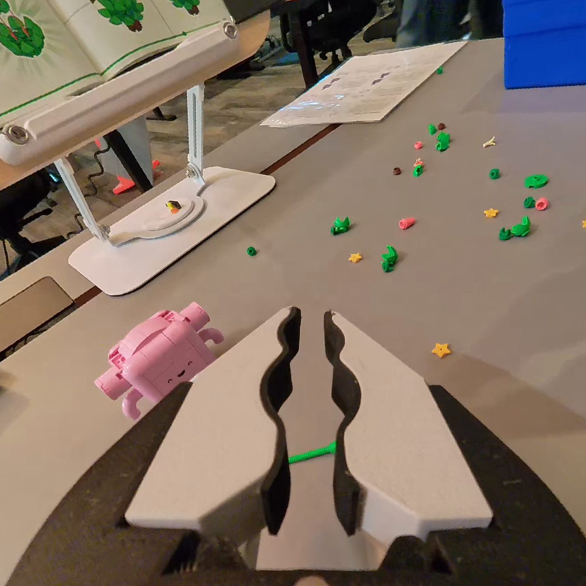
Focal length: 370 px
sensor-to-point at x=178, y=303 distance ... 33.3 cm
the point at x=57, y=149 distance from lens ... 29.5 cm
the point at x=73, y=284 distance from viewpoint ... 41.9 cm
